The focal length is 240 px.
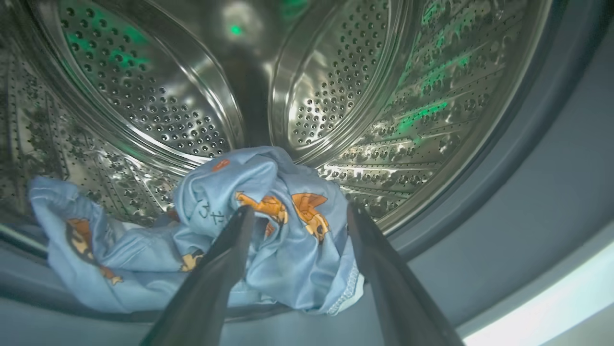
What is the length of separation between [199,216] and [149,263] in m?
0.054

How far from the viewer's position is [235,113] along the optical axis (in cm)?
37.1

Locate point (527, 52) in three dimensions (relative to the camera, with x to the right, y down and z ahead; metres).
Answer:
(0.124, -0.075, 0.125)

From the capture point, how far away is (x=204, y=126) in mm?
373

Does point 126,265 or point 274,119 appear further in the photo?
point 274,119

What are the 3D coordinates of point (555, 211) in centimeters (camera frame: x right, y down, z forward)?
(12.2, 1.3, 10.9)

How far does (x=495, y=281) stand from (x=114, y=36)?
45.9 centimetres

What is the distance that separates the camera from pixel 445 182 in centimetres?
17.6

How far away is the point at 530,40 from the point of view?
0.402ft

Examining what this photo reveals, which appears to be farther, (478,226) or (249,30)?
(249,30)

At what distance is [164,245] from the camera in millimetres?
161

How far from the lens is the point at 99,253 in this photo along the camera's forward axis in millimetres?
140

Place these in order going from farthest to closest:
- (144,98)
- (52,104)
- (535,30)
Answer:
(144,98) → (52,104) → (535,30)

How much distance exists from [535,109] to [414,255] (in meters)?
0.115

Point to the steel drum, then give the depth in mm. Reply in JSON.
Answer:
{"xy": [144, 96], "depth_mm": 335}

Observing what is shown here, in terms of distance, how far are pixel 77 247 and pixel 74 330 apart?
0.148 feet

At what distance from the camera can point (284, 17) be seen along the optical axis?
0.312 meters

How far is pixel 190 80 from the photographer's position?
0.335 metres

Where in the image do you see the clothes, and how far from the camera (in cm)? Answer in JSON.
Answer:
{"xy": [293, 240], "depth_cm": 16.2}
